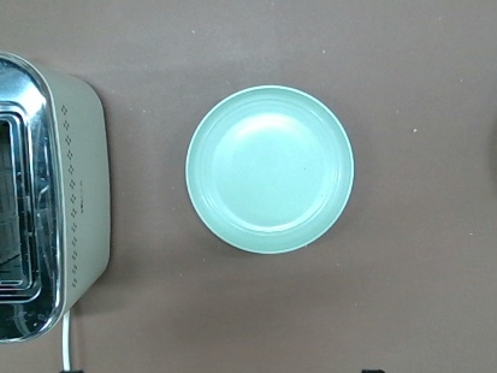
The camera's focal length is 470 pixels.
Q1. how far is the toaster seen at (22, 125) from the blue plate seen at (270, 163) in real life
Tell me briefly.
A1. Close to 0.282 m.

Q2. Does the blue plate seen at (270, 163) measure less than 0.1 m from side to side?
A2. No.

